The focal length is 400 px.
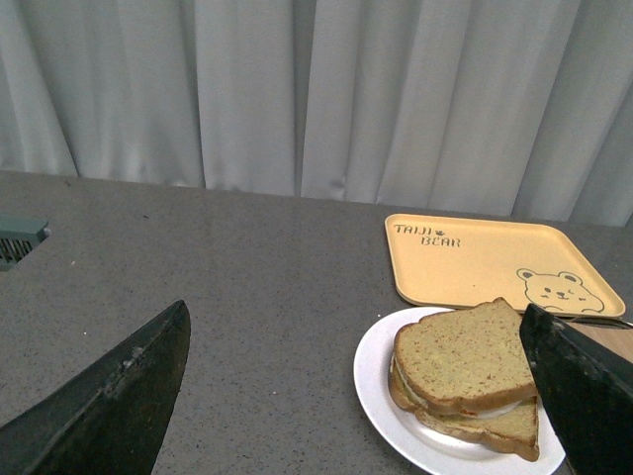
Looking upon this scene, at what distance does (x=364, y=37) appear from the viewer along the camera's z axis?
0.60m

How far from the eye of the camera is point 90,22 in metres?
0.62

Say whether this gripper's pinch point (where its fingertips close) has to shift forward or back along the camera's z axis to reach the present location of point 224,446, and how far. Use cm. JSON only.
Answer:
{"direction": "forward", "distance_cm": 24.4}

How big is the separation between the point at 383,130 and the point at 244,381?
18.64 inches

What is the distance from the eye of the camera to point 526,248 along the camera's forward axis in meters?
0.65

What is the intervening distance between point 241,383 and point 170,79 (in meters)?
0.52

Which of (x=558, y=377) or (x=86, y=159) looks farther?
(x=86, y=159)

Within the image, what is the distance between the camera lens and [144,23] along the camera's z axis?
0.60 metres

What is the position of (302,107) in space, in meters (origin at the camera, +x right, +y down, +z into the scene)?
(-0.024, -0.234, 0.679)

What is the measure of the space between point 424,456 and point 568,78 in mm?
619

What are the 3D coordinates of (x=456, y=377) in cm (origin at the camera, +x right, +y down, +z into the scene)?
(12.3, 11.7, 34.3)

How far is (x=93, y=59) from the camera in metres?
0.66

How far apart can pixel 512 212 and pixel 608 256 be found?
6.81 inches

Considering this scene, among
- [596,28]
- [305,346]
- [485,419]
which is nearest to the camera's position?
[485,419]

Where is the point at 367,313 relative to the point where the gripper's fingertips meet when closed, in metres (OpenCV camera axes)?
(0.055, 0.070, 0.399)

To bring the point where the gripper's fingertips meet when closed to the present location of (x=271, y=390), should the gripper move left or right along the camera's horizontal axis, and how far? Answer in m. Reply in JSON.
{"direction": "left", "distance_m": 0.055}

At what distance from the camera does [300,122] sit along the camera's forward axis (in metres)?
0.69

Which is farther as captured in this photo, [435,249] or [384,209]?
[384,209]

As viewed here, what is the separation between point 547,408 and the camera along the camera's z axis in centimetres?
8.9

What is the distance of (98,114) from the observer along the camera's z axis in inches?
28.20

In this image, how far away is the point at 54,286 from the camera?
20.10 inches

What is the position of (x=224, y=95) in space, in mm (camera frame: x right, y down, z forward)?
(-155, -249, 664)

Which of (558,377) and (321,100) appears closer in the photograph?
(558,377)

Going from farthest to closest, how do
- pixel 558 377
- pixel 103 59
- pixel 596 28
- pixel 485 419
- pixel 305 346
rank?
pixel 103 59
pixel 596 28
pixel 305 346
pixel 485 419
pixel 558 377

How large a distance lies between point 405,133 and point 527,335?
2.005 feet

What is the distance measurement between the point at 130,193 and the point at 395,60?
524 millimetres

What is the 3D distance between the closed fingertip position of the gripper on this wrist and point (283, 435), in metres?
0.30
